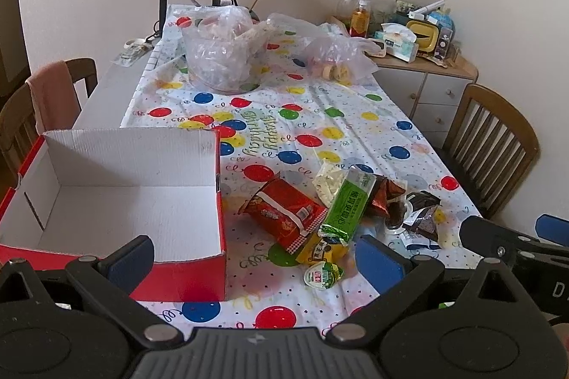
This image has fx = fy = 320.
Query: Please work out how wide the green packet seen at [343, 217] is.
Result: It measures about 4.3 centimeters.
